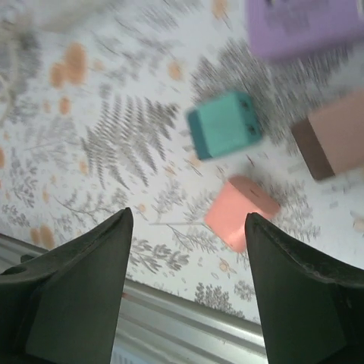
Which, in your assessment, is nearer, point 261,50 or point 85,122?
point 261,50

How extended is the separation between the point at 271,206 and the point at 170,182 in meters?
0.11

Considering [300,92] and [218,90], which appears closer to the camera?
[300,92]

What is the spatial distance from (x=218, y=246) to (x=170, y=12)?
20.8cm

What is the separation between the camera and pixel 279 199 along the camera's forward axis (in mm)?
220

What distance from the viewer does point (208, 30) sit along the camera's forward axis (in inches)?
9.25

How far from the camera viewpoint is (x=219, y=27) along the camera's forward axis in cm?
22.8

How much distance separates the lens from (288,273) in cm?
8.3

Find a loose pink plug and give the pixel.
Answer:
(240, 213)

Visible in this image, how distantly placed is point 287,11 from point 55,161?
34.8 cm

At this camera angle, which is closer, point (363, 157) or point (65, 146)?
point (363, 157)

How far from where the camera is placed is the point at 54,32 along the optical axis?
364 mm

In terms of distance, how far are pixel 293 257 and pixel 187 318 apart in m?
0.25

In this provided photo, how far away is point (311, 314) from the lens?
0.222 ft

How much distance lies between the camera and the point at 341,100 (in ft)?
0.53

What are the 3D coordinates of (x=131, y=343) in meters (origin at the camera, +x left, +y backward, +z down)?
(0.063, -0.373, 0.202)

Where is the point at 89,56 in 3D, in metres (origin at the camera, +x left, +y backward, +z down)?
(0.103, -0.333, -0.140)

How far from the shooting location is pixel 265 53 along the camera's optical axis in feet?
0.59
